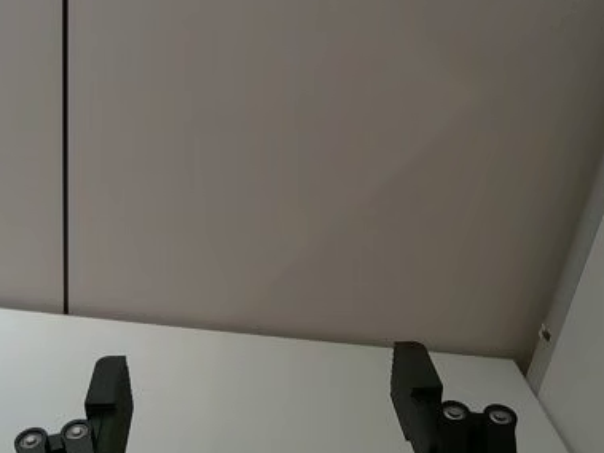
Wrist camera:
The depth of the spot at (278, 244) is 55.1 cm.
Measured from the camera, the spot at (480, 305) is 58.6 cm away.
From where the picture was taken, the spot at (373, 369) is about 56.3 cm away.
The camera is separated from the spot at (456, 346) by 60.5 cm.
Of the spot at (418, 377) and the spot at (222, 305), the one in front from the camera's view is the spot at (418, 377).
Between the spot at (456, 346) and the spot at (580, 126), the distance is 22.5 cm.
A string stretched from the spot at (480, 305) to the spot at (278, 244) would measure 19.3 cm.
